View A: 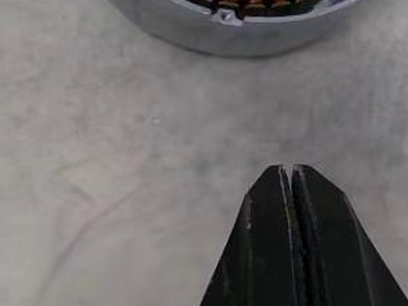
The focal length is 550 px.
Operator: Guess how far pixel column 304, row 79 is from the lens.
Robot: Approx. 136 mm
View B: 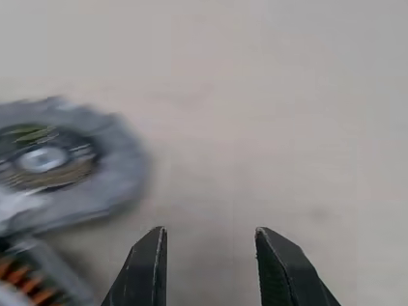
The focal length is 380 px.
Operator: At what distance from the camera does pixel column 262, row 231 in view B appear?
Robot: Approx. 94 mm
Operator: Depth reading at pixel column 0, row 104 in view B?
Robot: Approx. 175 mm
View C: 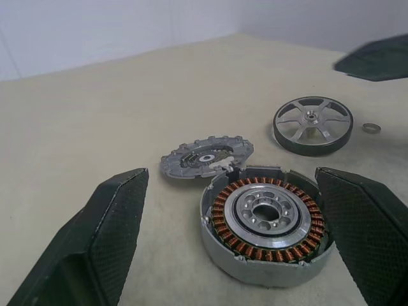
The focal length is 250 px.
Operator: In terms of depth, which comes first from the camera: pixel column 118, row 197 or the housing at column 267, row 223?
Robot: Pixel column 118, row 197
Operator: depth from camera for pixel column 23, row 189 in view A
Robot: Approx. 116 mm
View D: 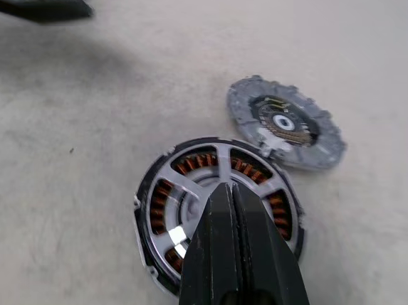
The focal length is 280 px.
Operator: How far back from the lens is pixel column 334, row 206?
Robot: Approx. 171 mm
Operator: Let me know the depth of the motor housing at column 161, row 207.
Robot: Approx. 117 mm
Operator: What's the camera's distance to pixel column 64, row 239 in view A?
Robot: Approx. 117 mm
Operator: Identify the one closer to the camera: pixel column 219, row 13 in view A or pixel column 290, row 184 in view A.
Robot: Pixel column 290, row 184 in view A
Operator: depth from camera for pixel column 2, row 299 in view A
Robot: Approx. 112 mm
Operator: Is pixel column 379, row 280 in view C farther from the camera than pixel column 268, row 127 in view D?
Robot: No
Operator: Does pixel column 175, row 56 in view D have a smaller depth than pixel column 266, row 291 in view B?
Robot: No
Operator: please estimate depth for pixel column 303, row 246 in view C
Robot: Approx. 123 mm
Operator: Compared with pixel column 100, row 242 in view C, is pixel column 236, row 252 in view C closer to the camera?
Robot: No
